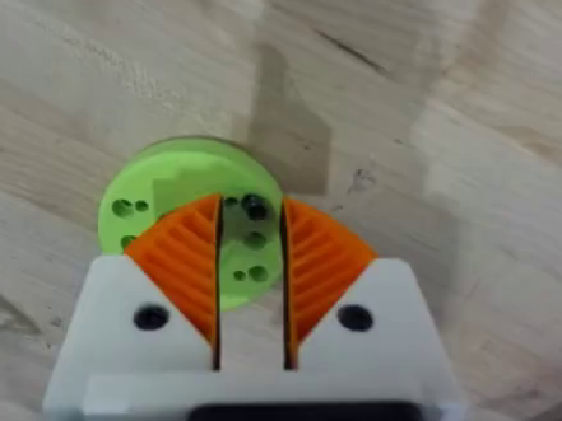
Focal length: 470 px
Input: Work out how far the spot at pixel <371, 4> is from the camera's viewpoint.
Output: 179 mm.
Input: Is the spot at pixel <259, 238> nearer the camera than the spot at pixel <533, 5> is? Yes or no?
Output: No.
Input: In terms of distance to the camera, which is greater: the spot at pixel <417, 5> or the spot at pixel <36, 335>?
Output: The spot at pixel <36, 335>.
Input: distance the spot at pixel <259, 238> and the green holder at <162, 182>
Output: 53 mm.
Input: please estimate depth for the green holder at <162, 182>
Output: 196 mm.
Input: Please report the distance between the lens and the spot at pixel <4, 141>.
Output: 206 mm.
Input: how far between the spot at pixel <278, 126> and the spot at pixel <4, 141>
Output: 127 mm.
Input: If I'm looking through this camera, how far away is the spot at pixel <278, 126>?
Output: 203 mm.
